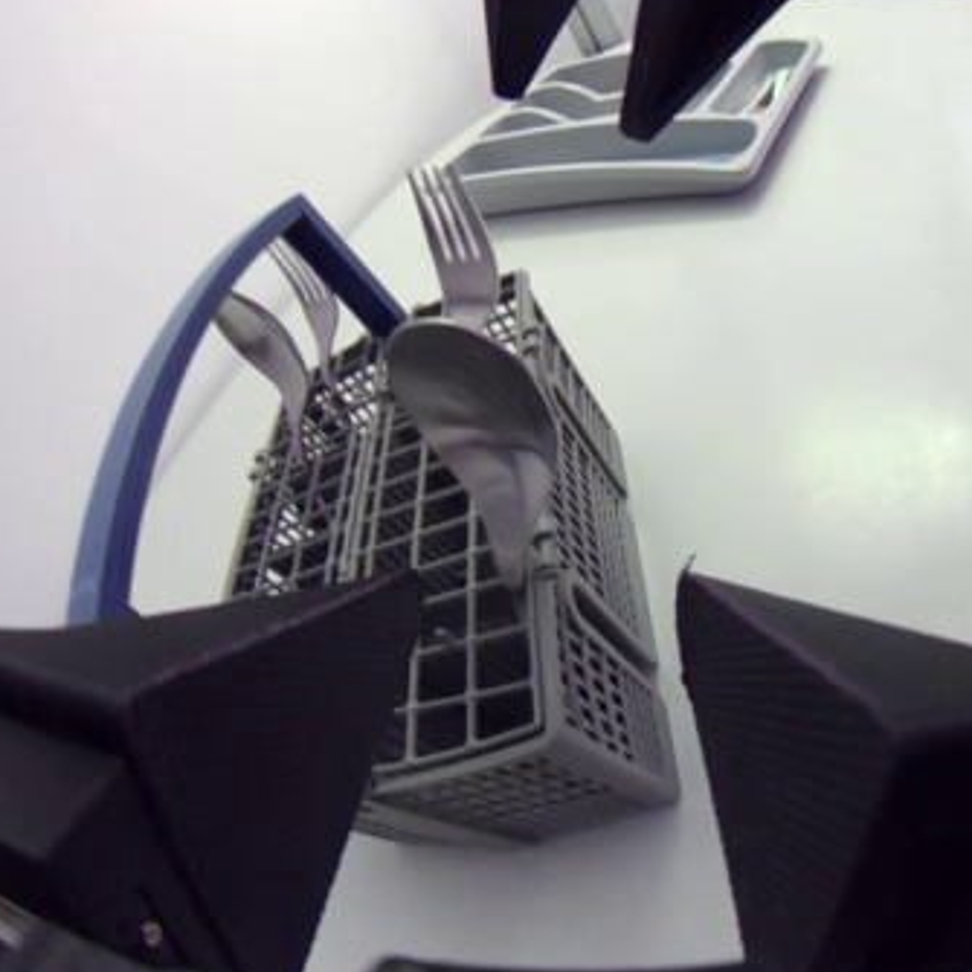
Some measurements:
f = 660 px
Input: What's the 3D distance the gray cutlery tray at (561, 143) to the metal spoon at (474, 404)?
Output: 0.526 m
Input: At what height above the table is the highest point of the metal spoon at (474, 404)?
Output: 0.188 m
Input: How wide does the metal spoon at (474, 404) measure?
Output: 0.031 m
